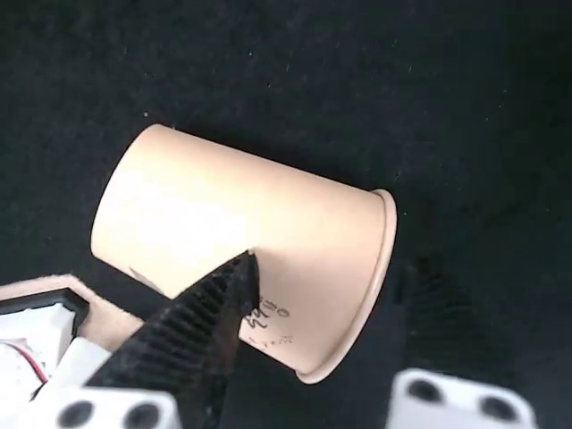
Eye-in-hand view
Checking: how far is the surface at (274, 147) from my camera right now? 6.6 inches
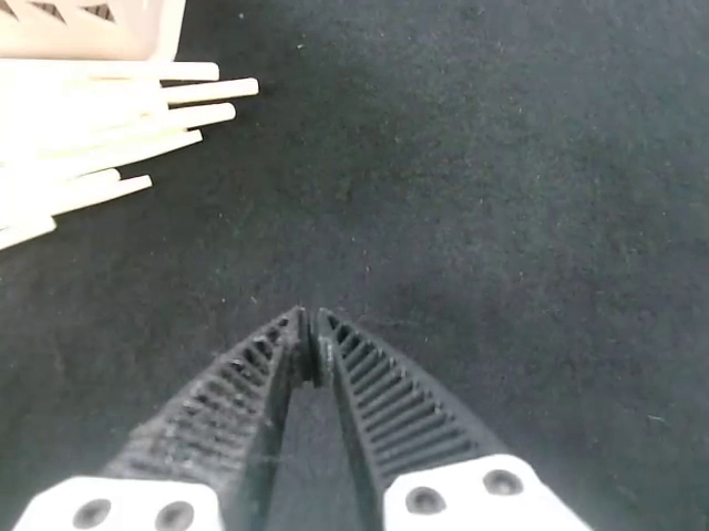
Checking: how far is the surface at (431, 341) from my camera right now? 6.9 inches
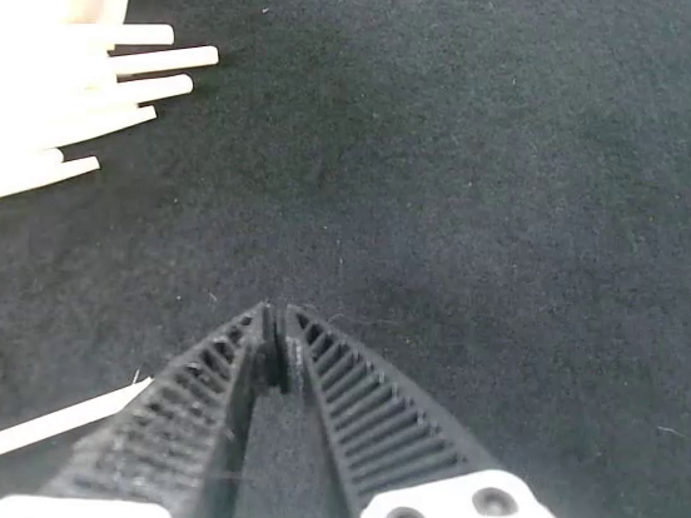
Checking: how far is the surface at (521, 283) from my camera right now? 7.3 inches
